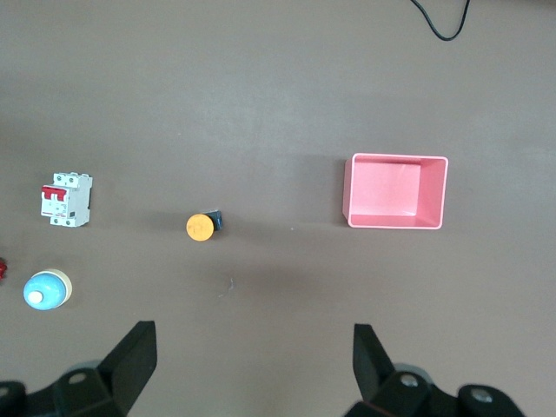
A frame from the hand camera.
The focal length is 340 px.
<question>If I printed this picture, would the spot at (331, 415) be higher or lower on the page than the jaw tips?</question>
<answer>lower</answer>
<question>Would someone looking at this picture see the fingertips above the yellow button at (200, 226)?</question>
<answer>no</answer>
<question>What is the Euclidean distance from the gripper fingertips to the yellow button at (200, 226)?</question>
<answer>13.1 inches</answer>
